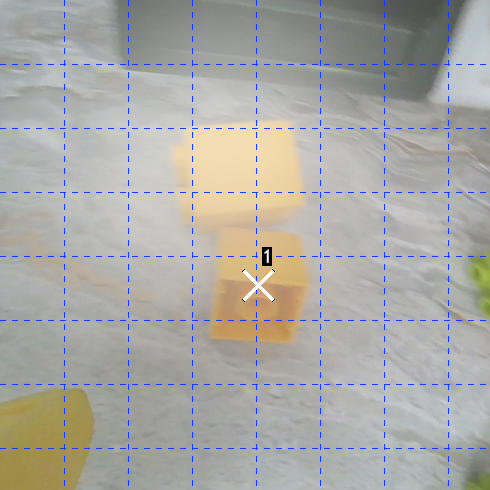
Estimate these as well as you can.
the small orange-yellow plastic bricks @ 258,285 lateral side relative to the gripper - left
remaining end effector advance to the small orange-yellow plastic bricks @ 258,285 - 0.063 metres
